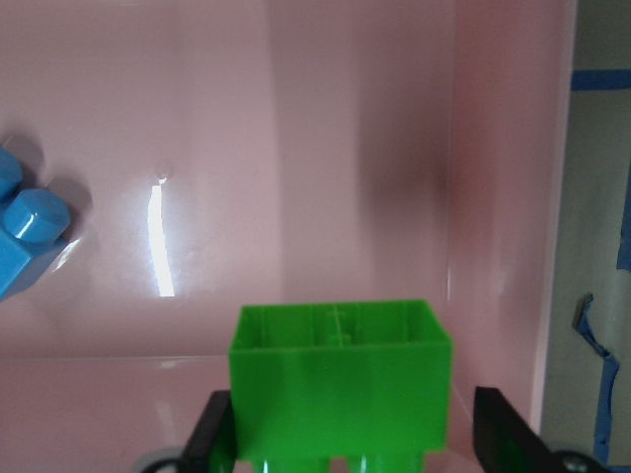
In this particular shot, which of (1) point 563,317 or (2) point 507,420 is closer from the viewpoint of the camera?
(2) point 507,420

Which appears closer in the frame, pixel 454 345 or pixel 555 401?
pixel 454 345

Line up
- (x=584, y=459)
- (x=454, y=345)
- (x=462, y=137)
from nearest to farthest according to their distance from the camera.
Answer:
(x=584, y=459) < (x=462, y=137) < (x=454, y=345)

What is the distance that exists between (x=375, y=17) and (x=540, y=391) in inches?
7.28

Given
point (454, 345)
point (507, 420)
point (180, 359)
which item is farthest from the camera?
point (180, 359)

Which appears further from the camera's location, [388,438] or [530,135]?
[530,135]

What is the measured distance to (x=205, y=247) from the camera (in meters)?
0.26

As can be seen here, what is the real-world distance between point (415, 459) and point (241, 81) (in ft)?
0.62

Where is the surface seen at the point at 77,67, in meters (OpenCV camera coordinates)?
(-0.122, -0.087, 0.240)

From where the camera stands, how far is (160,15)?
0.23m

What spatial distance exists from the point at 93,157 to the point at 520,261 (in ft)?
0.71

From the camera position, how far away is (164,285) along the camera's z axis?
0.27m

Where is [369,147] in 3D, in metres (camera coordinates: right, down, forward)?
(0.029, -0.047, 0.248)

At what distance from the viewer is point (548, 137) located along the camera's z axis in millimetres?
163

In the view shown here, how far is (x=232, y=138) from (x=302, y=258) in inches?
2.97

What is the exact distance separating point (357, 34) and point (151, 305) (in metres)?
0.18

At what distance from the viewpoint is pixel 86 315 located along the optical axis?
273 millimetres

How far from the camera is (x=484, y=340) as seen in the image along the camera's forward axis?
21.5cm

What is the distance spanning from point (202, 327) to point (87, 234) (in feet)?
0.27

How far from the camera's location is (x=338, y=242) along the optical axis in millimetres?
260

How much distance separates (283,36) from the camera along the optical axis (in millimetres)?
236

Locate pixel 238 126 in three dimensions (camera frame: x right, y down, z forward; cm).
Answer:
(-4.0, -5.8, 24.6)

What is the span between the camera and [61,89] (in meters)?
0.24
